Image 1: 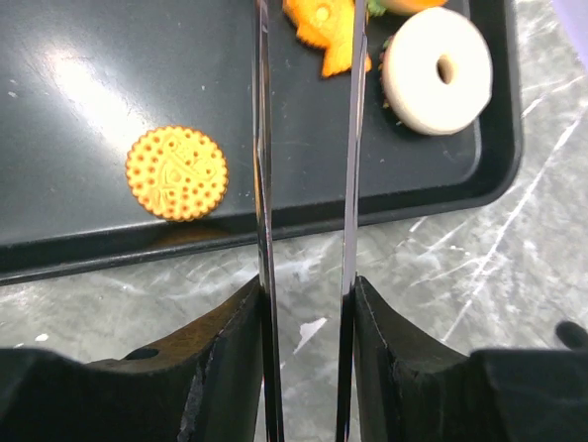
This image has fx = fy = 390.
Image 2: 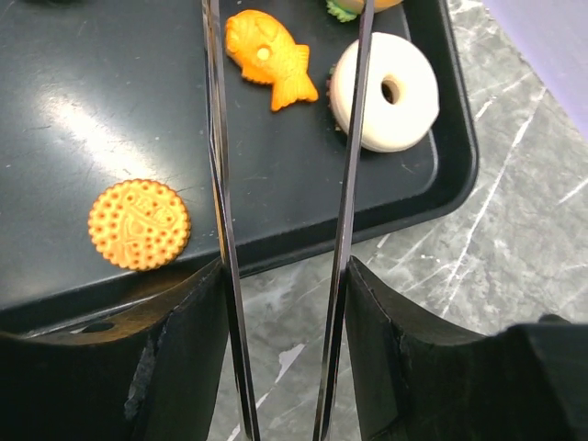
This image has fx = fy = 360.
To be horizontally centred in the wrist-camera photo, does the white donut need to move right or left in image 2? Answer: left
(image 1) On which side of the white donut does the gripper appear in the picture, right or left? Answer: left
